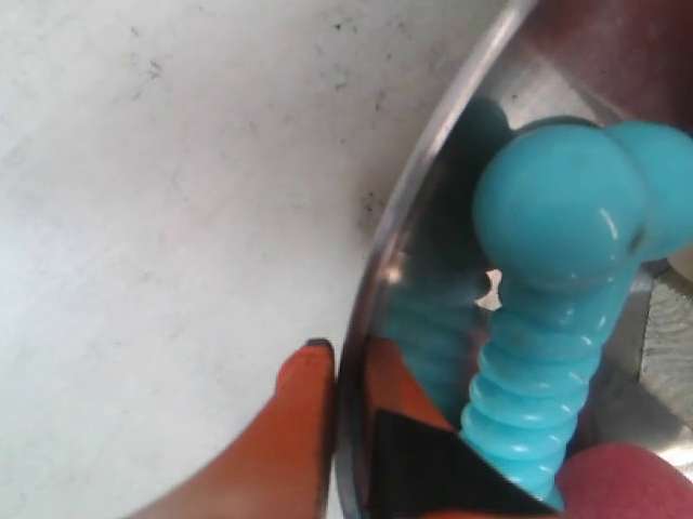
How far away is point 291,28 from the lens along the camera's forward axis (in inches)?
5.00

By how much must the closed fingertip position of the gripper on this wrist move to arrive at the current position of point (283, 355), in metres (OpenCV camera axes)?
(-0.021, 0.005, 0.045)

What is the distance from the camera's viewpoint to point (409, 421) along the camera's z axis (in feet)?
0.270

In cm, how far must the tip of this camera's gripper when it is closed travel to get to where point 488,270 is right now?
4.4

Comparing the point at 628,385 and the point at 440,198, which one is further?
the point at 628,385

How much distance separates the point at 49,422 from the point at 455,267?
0.117 m

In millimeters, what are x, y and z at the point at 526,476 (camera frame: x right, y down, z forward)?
(40, 54, 120)

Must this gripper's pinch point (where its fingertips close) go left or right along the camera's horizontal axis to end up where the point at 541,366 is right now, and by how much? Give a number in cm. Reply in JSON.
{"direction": "right", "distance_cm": 4.1}

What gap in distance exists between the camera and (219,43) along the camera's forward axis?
0.403ft

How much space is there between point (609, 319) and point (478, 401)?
34 millimetres

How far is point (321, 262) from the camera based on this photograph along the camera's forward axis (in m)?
0.156

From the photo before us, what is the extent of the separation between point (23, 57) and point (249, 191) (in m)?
0.056

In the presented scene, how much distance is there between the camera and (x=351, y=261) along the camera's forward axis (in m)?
0.159

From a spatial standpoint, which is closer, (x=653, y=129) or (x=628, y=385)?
(x=653, y=129)

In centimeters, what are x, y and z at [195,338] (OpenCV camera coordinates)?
(-4.2, 2.9, 15.2)

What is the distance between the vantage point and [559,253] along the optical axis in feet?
0.325

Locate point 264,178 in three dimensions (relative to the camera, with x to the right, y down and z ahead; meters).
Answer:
(-0.021, -0.015, 0.139)

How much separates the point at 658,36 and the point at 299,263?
104mm

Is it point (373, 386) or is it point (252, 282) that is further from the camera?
point (252, 282)

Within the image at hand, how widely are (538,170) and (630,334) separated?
0.291ft

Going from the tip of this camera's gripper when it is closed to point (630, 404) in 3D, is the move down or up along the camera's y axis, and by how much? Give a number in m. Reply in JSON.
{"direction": "down", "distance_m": 0.021}

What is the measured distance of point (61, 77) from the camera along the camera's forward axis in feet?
0.377

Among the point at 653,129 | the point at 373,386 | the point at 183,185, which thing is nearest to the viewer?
the point at 373,386

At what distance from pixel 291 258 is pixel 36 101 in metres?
0.072

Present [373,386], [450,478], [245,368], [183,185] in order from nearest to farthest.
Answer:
[450,478] < [373,386] < [183,185] < [245,368]

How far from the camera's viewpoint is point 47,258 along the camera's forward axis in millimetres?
129

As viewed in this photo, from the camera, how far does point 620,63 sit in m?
0.122
